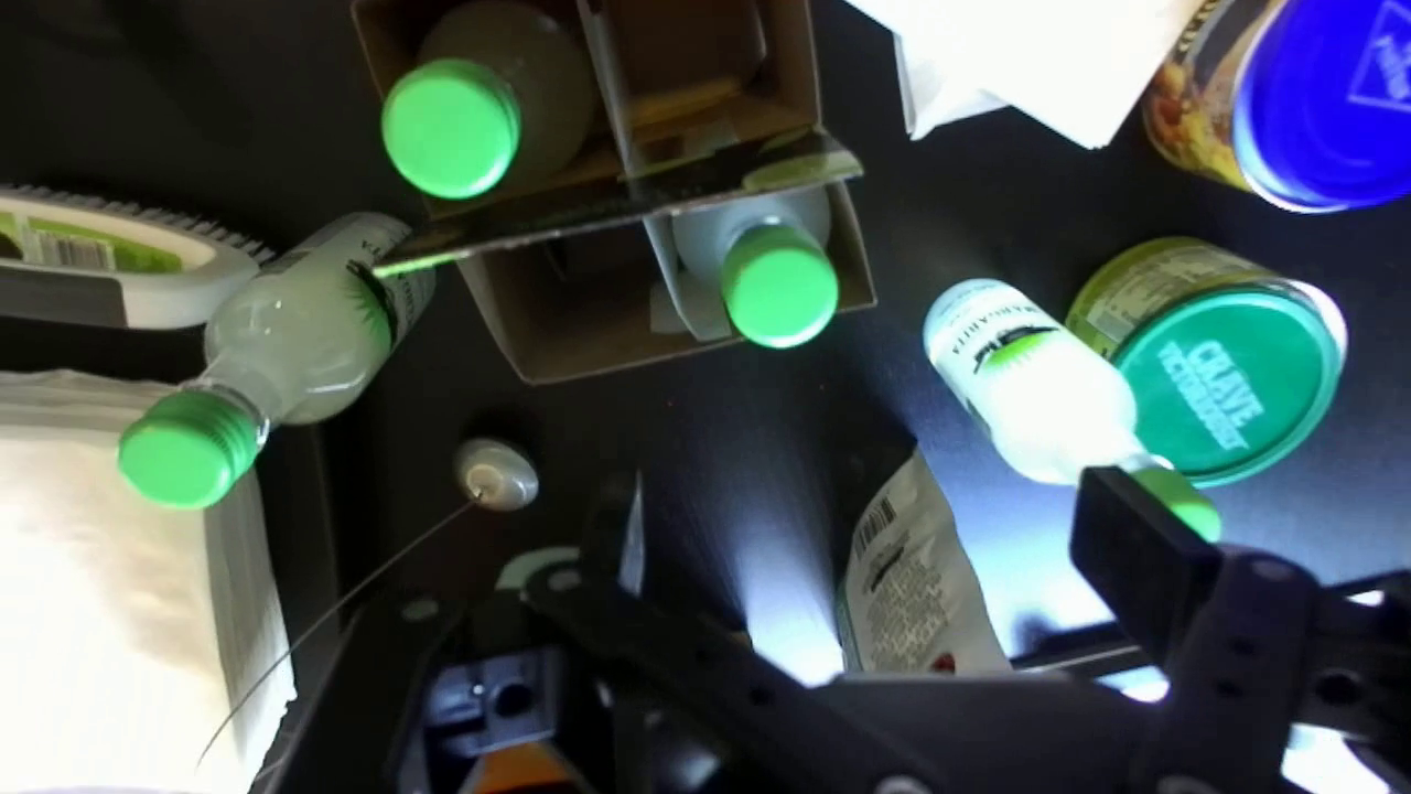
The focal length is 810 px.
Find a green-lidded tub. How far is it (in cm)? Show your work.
Location: (1221, 338)
Endpoints: (1153, 240), (1289, 452)
Span in pixels = √((1289 − 1153)² + (452 − 240)²) = 252 px
Real span ≈ 10.2 cm
Distance from the camera = focal length × real span ÷ span in pixels = 810 × 10.2 ÷ 252 = 32.8 cm
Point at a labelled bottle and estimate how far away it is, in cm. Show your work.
Location: (1041, 389)
Endpoints: (1012, 467), (1124, 381)
Span in pixels = √((1124 − 1012)² + (467 − 381)²) = 141 px
Real span ≈ 4.6 cm
Distance from the camera = focal length × real span ÷ span in pixels = 810 × 4.6 ÷ 141 = 26.4 cm
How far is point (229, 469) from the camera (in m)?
0.196
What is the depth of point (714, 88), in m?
0.314
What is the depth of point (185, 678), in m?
0.319
